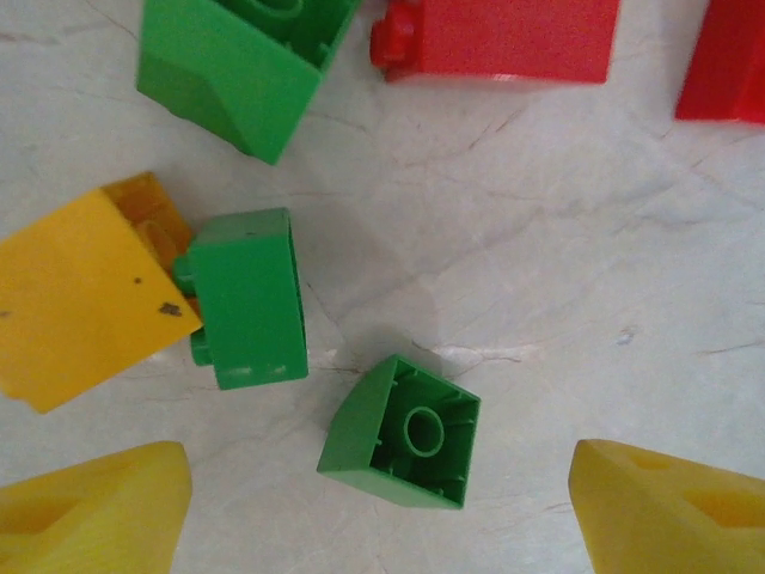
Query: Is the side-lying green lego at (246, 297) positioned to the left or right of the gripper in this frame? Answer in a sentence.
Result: To reach the side-lying green lego at (246, 297), the hand has to go left.
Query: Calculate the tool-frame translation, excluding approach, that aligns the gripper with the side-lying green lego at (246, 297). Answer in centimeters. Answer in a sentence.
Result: The sideways and vertical offset from the gripper's axis to the side-lying green lego at (246, 297) is 2.6 centimeters left and 3.0 centimeters up.
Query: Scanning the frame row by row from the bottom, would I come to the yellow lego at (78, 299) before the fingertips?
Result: No.
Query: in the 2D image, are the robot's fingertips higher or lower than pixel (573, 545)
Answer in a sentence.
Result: In the 2D image, the robot's fingertips appear higher than pixel (573, 545).
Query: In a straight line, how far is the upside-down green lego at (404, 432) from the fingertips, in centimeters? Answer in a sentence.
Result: The upside-down green lego at (404, 432) lies roughly 3.1 centimeters from the fingertips.
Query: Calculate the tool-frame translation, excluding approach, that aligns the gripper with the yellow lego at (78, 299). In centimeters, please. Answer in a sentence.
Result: The alignment correction needed for the yellow lego at (78, 299) in gripper coordinates is 5.6 centimeters left and 3.2 centimeters up.
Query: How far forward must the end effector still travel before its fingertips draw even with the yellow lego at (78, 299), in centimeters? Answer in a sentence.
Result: Counting only the direction the gripper points, the yellow lego at (78, 299) is ahead of the jaw tips by 1.0 centimeters.
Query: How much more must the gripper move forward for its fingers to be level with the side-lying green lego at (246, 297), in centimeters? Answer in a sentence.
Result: The side-lying green lego at (246, 297) lies ahead of the gripper tips, along the gripper axis, by 1.4 centimeters.
